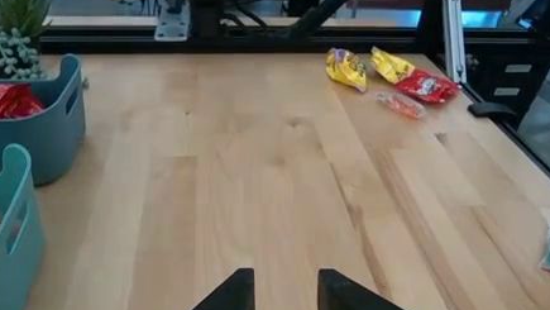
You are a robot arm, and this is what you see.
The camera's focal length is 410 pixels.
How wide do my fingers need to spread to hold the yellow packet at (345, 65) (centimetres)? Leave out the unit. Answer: 4
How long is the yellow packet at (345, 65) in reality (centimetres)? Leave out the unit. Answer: 6
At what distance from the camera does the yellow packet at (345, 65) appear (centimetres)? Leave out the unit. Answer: 57
